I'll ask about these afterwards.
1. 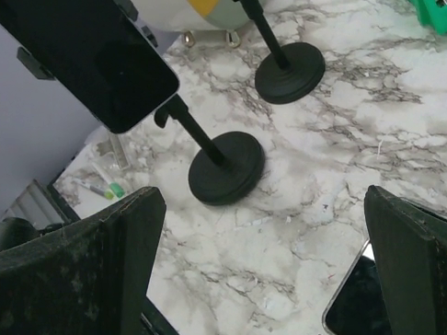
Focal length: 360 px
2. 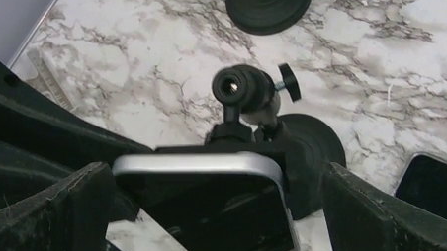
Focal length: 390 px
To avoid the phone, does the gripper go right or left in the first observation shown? right
